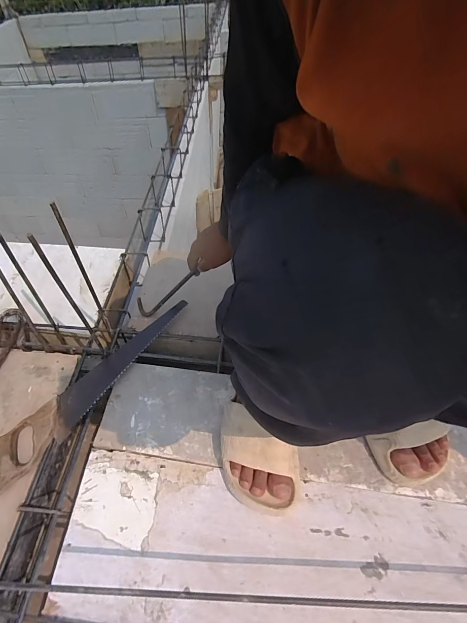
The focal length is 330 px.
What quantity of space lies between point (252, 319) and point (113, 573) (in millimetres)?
446

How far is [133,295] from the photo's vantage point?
78.2 cm

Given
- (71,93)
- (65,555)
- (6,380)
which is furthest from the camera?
(71,93)

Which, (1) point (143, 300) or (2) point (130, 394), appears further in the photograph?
(1) point (143, 300)

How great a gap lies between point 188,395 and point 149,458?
0.437 feet

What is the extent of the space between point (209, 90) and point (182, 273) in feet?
5.932

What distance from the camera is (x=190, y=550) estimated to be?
0.455 metres

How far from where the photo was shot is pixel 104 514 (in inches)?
18.47

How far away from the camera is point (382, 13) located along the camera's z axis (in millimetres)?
147

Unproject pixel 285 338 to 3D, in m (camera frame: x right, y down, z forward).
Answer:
(0.030, 0.018, 0.217)

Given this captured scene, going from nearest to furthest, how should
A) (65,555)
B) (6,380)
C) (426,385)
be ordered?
(426,385) → (65,555) → (6,380)

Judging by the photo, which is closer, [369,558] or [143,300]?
[369,558]

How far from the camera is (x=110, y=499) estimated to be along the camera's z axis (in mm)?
483

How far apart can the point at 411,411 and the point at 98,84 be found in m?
2.670

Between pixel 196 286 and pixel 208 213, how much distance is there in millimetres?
1147

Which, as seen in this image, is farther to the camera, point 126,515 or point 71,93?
point 71,93

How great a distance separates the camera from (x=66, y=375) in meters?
0.608

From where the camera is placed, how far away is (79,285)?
80.4 centimetres

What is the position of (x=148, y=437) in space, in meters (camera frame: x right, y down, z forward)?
(-0.153, 0.222, 0.555)

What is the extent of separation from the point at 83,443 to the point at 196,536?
0.984 feet

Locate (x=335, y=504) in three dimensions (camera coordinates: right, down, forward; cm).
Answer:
(14.8, 29.6, 51.9)

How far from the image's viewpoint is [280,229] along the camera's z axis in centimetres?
25.5

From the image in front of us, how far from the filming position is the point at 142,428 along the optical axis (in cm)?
56.2
